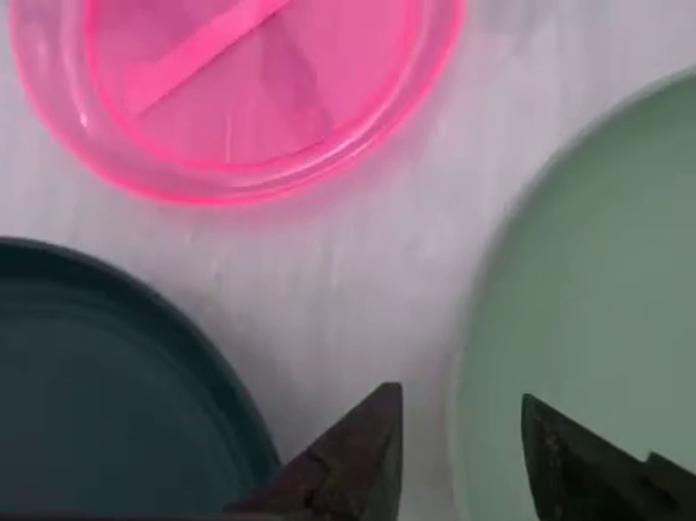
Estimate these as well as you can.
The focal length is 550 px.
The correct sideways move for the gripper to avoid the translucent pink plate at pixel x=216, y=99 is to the right.
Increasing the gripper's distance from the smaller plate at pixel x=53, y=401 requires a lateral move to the right.
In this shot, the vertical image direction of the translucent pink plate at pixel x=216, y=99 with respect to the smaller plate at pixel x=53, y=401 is up.
